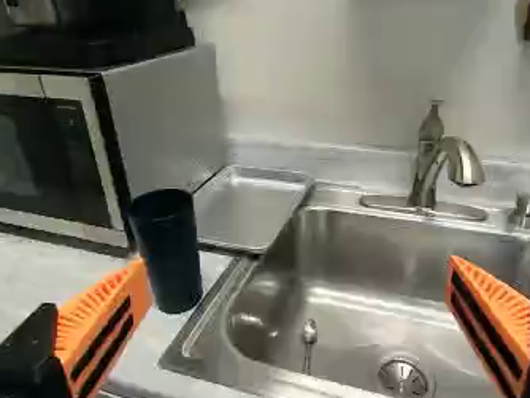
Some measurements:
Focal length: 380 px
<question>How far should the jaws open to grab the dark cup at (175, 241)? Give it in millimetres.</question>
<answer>Approximately 73 mm.</answer>
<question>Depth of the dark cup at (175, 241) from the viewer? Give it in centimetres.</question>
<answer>Somewhere near 50.2 cm.</answer>
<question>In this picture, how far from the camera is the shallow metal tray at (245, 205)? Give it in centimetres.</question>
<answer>Maybe 83.6 cm.</answer>
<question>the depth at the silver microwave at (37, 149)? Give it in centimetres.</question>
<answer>I'd say 60.8 cm.</answer>
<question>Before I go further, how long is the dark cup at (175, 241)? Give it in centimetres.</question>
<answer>17.8 cm.</answer>
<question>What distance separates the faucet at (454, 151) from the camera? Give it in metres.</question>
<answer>0.582 m or so.</answer>
